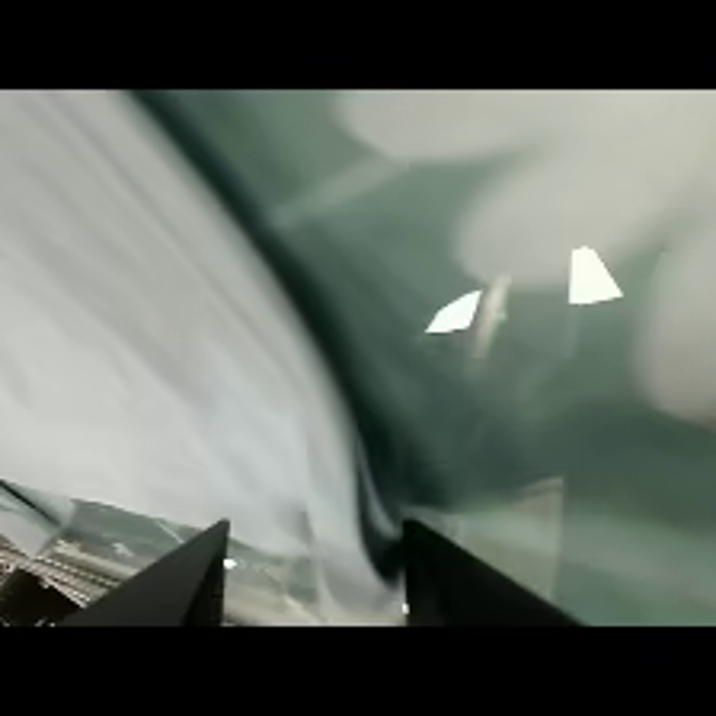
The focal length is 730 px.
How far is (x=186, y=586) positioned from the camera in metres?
0.150

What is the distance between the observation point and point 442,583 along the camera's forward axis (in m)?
0.158

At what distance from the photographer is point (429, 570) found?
167mm

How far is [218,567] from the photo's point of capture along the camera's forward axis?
176mm

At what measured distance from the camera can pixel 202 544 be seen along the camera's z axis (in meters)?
0.174

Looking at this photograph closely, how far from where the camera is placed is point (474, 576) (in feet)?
0.504
